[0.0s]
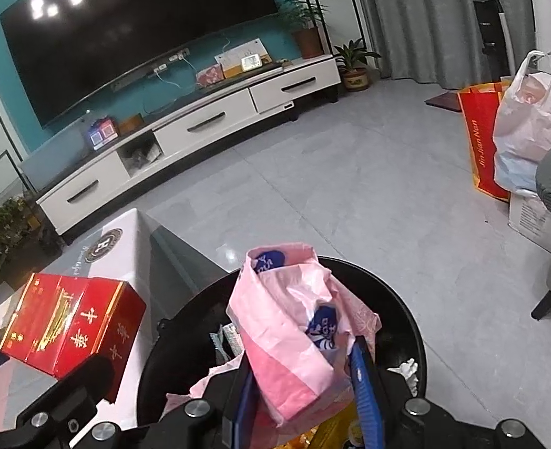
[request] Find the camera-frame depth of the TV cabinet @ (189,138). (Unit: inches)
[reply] roughly 71.0 inches
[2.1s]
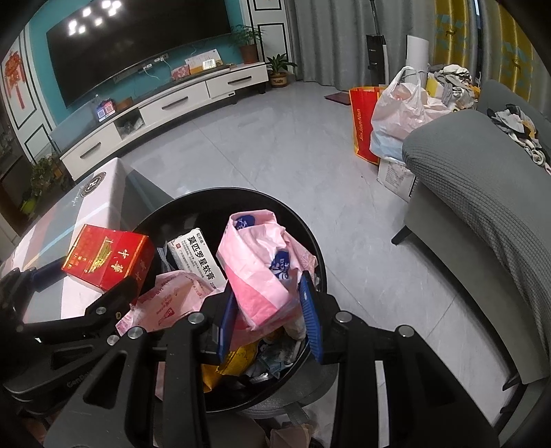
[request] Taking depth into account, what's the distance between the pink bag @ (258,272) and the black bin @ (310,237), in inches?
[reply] roughly 3.5 inches
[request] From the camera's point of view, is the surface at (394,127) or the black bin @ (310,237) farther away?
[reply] the surface at (394,127)
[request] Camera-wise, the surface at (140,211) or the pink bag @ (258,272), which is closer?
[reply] the pink bag @ (258,272)
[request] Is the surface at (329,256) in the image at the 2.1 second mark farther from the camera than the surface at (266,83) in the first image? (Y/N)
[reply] N
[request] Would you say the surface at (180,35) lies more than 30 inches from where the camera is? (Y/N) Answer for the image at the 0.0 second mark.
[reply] Y
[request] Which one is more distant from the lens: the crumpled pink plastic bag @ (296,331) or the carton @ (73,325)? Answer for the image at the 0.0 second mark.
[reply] the carton
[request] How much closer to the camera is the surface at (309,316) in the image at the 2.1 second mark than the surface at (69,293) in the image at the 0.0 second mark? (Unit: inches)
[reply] 2.5 inches
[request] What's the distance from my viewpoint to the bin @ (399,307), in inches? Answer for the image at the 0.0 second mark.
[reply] roughly 8.3 inches
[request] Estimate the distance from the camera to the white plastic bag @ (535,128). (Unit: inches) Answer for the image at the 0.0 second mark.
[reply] roughly 20.2 inches
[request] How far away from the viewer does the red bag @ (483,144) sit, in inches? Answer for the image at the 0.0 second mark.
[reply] roughly 31.8 inches
